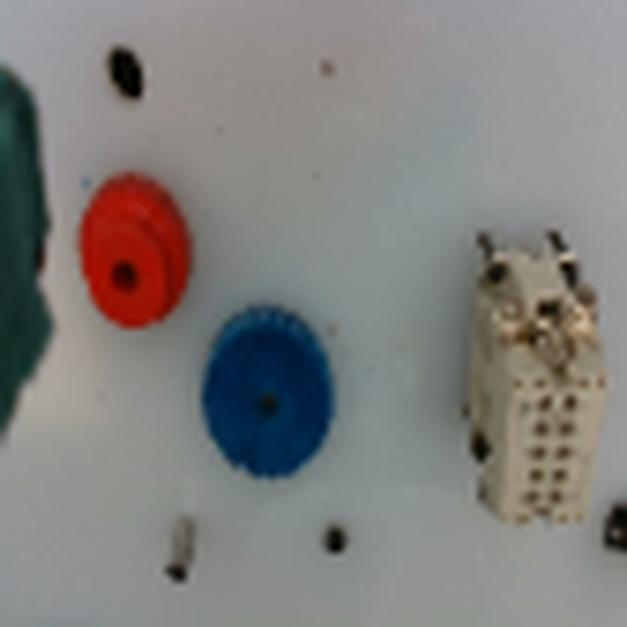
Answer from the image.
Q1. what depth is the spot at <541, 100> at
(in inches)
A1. 10.1 in

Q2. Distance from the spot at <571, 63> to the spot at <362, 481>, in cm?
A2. 26.8 cm

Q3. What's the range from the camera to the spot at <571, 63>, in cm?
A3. 24.9 cm

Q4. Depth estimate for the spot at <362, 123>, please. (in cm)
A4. 27.7 cm

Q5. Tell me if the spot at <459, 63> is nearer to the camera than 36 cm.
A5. yes

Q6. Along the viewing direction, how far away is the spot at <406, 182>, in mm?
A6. 285 mm

